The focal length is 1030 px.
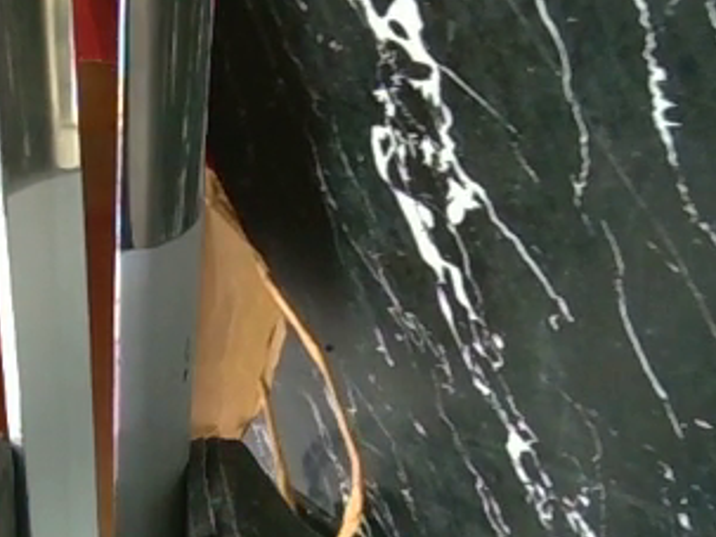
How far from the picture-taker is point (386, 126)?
0.316m

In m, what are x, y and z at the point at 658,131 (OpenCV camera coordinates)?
(0.057, -0.026, 0.216)

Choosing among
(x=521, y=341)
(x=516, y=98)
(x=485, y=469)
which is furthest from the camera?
(x=485, y=469)

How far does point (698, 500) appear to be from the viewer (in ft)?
0.844

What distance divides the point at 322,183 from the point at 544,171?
0.456ft

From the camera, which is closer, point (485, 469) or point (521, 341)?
point (521, 341)

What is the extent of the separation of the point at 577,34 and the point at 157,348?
136mm

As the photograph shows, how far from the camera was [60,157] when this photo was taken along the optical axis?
4.47 inches

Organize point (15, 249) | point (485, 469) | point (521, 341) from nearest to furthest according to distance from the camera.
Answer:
point (15, 249)
point (521, 341)
point (485, 469)

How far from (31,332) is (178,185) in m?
0.025

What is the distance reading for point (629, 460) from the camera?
0.278 metres

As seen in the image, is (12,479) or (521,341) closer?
(12,479)

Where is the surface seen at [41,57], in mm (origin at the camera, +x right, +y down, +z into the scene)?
(-34, -23, 108)

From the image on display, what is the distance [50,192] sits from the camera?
11.4 cm

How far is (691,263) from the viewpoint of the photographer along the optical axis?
0.223 meters

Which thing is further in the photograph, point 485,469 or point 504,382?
point 485,469

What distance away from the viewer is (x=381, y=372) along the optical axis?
0.414 meters

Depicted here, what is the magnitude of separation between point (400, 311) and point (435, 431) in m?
0.051

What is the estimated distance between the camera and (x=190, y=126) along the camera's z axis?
0.114 m

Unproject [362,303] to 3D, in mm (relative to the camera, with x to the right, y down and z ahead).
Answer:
(0, 14, 398)

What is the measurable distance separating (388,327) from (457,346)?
50 millimetres

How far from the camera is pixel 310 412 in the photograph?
1.737 feet
